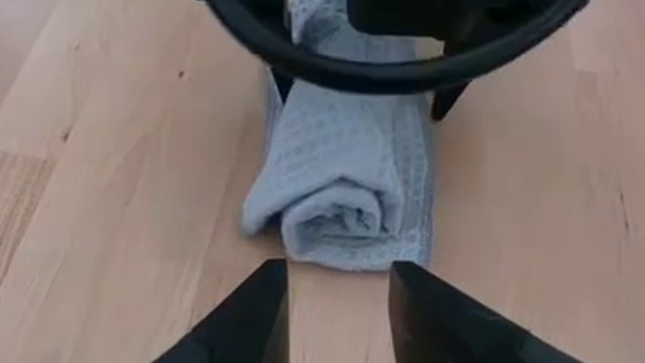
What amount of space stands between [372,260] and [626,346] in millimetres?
123

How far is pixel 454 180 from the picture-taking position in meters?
0.309

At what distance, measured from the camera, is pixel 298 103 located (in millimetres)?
283

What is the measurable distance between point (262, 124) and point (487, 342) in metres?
0.263

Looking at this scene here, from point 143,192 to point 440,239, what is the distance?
0.515 feet

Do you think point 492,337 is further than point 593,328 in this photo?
No

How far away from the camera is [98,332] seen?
0.837ft

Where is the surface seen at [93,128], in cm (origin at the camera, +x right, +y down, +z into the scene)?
(-13.2, -3.1, 31.8)

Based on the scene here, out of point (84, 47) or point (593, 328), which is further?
point (84, 47)

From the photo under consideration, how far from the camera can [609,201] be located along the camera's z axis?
0.307 metres

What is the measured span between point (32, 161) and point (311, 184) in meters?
0.163

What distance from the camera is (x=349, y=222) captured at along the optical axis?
27.2 cm

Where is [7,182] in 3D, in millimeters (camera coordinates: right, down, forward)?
(-172, 0, 297)

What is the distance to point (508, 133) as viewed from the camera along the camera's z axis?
328 millimetres

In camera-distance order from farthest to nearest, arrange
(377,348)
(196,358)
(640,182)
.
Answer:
(640,182)
(377,348)
(196,358)

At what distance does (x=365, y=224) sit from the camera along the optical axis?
272 mm

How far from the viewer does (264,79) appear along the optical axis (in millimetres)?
341
